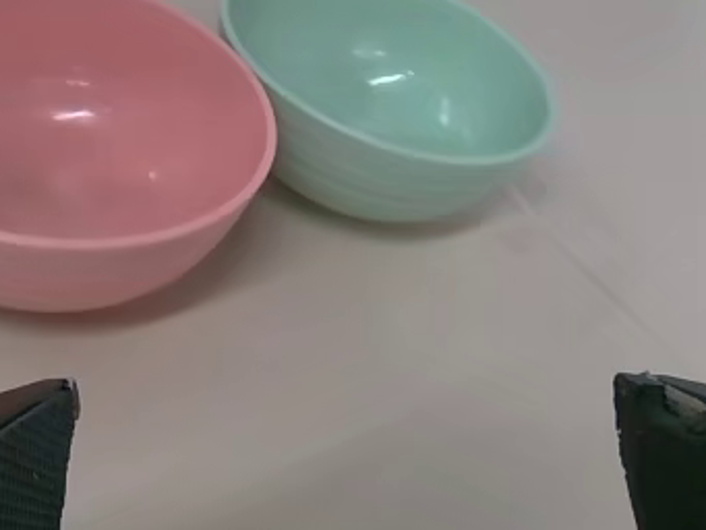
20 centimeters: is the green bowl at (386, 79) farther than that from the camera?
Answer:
Yep
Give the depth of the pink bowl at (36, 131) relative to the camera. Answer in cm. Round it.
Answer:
29 centimeters
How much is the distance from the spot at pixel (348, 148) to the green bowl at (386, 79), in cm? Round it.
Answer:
12 centimeters
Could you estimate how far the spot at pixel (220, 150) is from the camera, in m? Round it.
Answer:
0.28 meters
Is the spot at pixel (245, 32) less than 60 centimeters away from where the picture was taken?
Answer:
Yep
